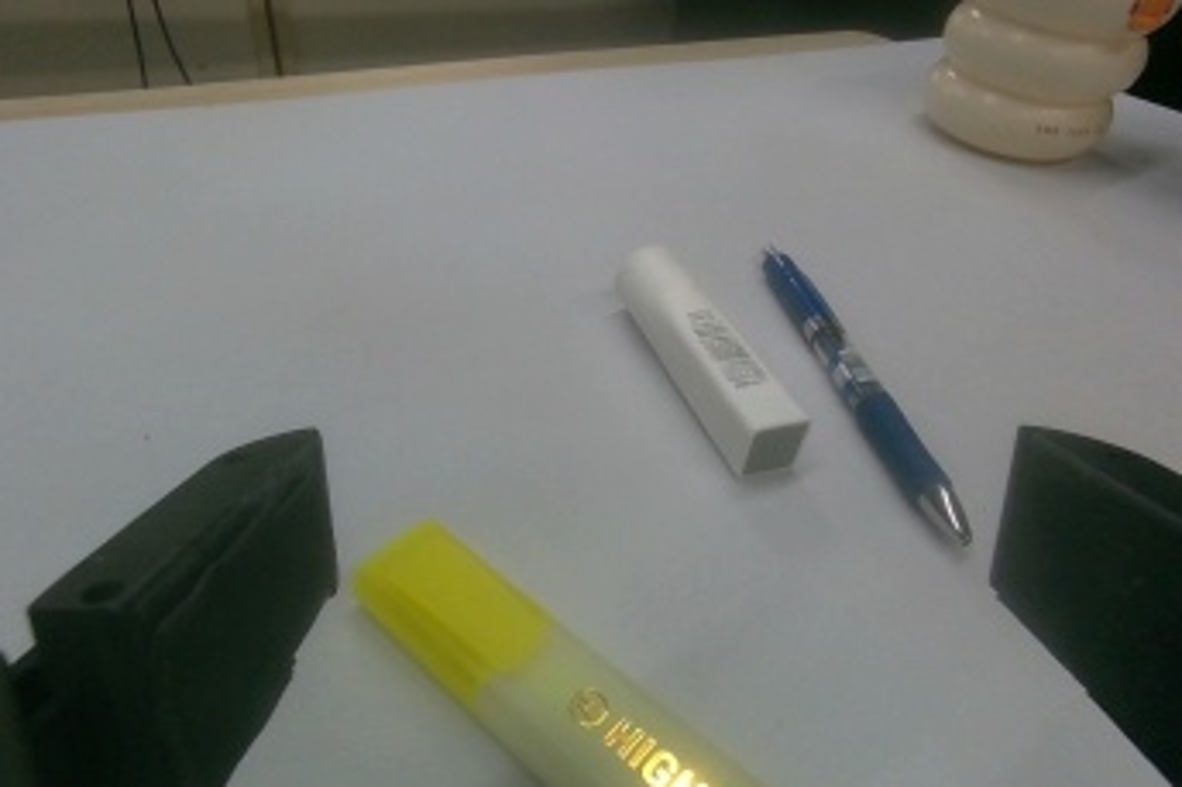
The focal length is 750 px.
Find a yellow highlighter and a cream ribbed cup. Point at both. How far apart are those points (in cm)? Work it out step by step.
Yellow highlighter: pixel (551, 685), depth ≈ 13.9 cm
Cream ribbed cup: pixel (1042, 80), depth ≈ 38.4 cm
Gap across the image ≈ 33.1 cm
Depth gap = 38.4 − 13.9 = 24.5 cm
Total distance = √(gap across the image² + depth gap²) = √(33.1² + 24.5²) = 41.2 cm
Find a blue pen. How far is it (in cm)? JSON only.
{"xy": [860, 390], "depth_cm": 22.6}
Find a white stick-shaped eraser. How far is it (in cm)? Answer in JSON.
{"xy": [712, 355], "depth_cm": 21.4}
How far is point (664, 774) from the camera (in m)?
0.127
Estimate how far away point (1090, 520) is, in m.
0.077
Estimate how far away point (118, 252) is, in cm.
26.1
